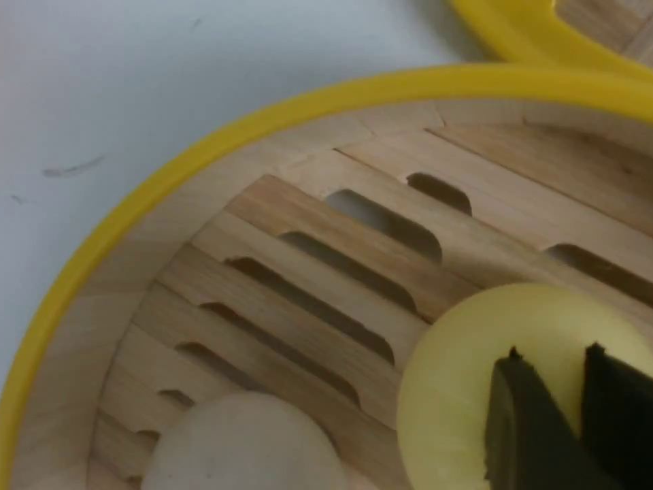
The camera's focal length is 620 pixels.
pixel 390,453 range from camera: 6.3 in
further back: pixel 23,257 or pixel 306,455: pixel 23,257
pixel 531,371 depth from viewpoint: 4.1 in
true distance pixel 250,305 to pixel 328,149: 1.9 in
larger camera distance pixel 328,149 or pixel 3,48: pixel 3,48
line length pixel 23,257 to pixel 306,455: 5.9 in
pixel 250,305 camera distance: 6.8 in
